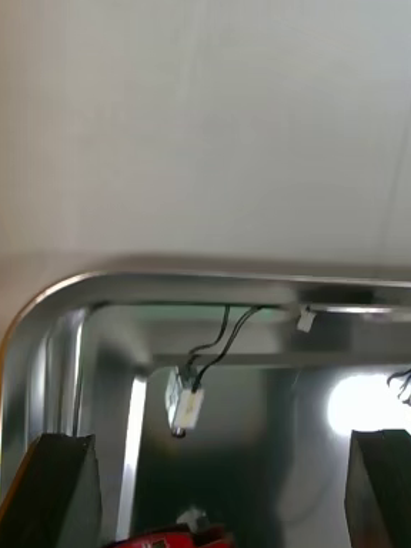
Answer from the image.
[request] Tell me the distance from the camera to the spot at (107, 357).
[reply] About 247 mm from the camera.
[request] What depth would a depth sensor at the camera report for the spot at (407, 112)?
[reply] Looks like 227 mm.
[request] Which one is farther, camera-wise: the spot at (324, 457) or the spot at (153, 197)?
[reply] The spot at (324, 457) is further away.
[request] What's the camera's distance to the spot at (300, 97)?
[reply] The spot at (300, 97) sits about 216 mm away.
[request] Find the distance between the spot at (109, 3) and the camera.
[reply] Looks like 189 mm.
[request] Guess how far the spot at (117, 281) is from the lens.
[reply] 201 mm, roughly.
